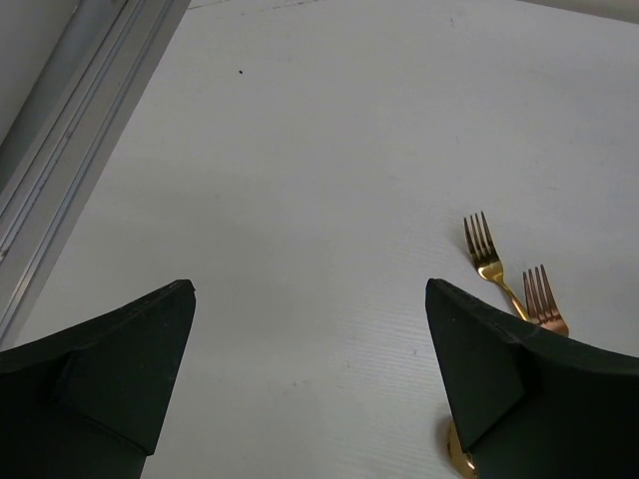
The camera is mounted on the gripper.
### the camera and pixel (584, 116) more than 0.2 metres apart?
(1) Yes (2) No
(1) Yes

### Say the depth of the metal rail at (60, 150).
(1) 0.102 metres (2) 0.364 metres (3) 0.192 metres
(2) 0.364 metres

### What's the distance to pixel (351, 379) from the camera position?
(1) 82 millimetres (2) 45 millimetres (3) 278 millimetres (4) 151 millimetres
(3) 278 millimetres

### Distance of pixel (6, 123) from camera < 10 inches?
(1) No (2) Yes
(1) No

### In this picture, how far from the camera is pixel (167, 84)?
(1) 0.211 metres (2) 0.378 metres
(2) 0.378 metres

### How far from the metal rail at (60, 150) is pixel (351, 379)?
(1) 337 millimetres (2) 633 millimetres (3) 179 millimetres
(1) 337 millimetres

